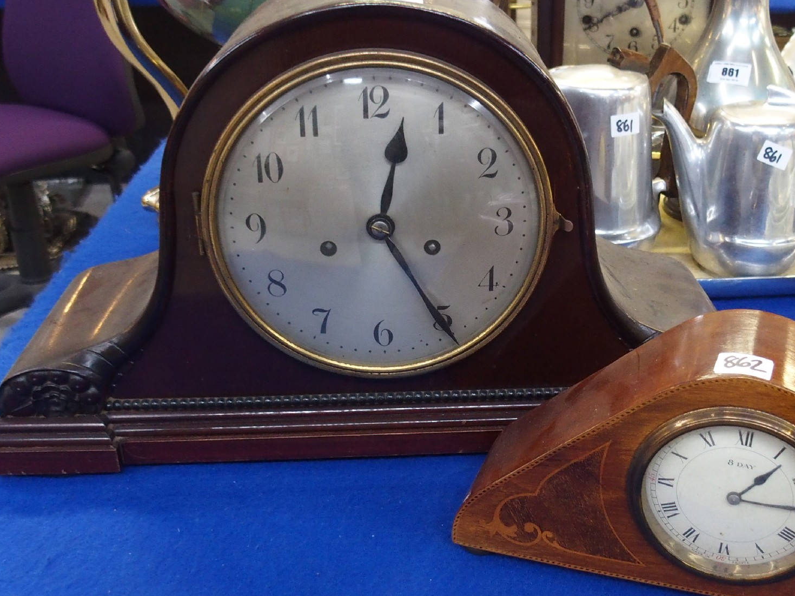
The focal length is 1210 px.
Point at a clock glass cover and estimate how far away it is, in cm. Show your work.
Position in the image: (375, 211)
Opposite edges: (203, 202), (548, 222)
Apparent span = √((548 − 203)² + (222 − 202)²) = 346 px
True span ≈ 18.8 cm
Distance from the camera = focal length × true span / apparent span = 1210 × 18.8 / 346 = 65.7 cm
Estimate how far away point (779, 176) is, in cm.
82.9
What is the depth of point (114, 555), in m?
0.64
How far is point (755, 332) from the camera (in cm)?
61.1
